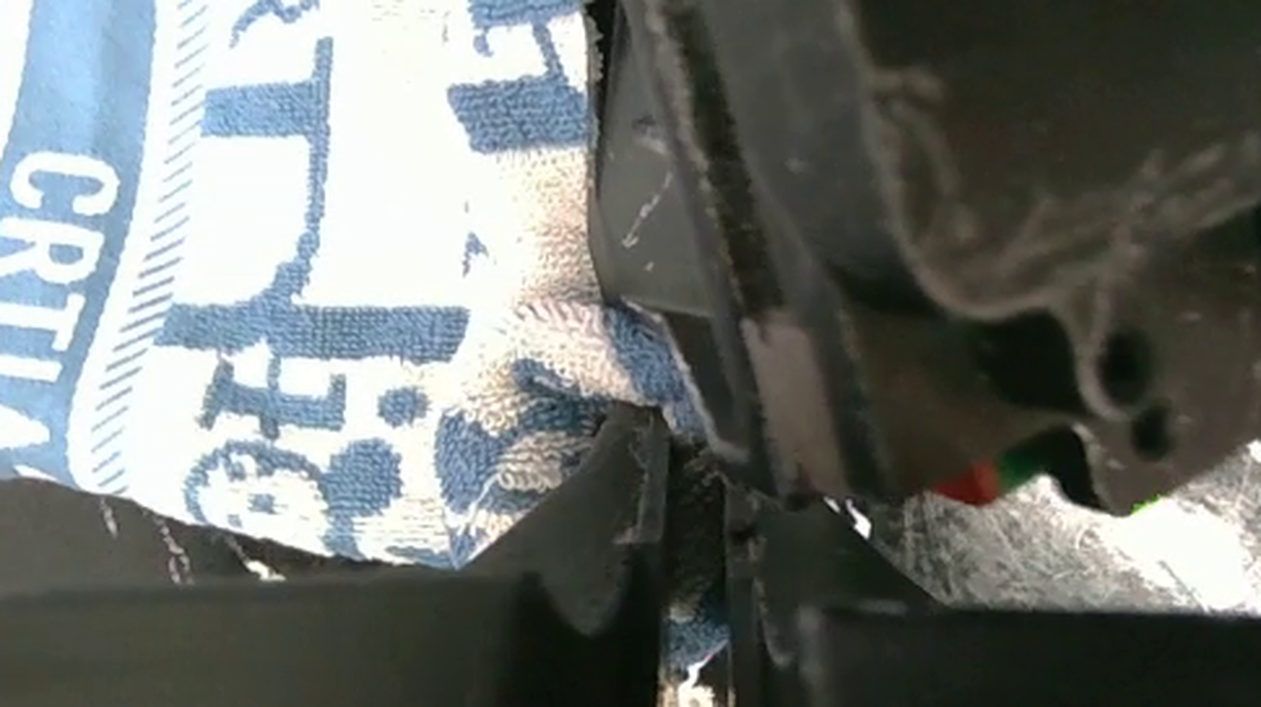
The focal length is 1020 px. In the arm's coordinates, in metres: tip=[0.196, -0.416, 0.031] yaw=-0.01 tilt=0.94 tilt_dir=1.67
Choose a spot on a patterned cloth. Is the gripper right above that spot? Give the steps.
Patterned cloth: pixel (237, 266)
Going straight down, the gripper lands at: (705, 426)
Error right in the image ≈ -0.084 m
Error up in the image ≈ 0.024 m
Image right, in the arm's axes = (cos(yaw), sin(yaw)) = (cos(-0.01), sin(-0.01)) = (1.000, -0.010)
Image up, in the arm's axes = (-sin(yaw), cos(yaw)) = (0.010, 1.000)
Move = error right × image right + error up × image up = -0.084 × (1.000, -0.010) + 0.024 × (0.010, 1.000) = (-0.084, 0.025) m
New position = tip + move = (0.196, -0.416) + (-0.084, 0.025) = (0.112, -0.391) m
Distance to move = √((-0.084)² + 0.025²) = 0.088 m
Lined up (within 0.02 m)? 0.088 ≥ 0.02, so no
